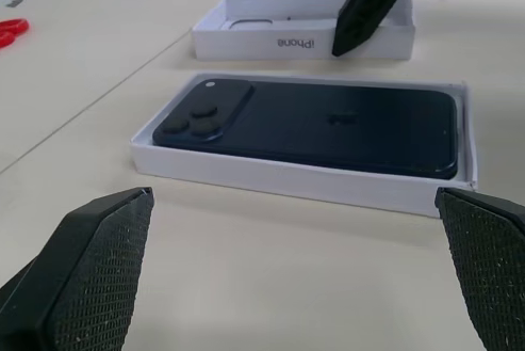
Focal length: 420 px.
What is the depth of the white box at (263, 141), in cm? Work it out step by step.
Actual span ≈ 17.9 cm
Edges: (134, 136), (475, 151)
Span in pixels = √((475 − 134)² + (151 − 136)²) = 341 px
Distance from the camera = focal length × actual span ÷ span in pixels = 420 × 17.9 ÷ 341 = 22.0 cm
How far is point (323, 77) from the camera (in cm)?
31.2
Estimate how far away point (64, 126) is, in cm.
30.0
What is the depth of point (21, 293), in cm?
6.0
